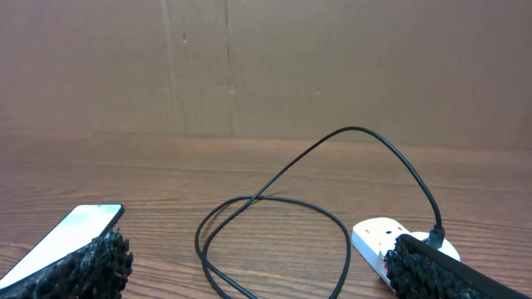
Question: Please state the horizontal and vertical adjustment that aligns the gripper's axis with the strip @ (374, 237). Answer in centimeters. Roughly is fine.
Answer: Right by 13 cm and down by 15 cm

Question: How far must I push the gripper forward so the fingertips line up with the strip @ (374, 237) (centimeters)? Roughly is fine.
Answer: 17 cm

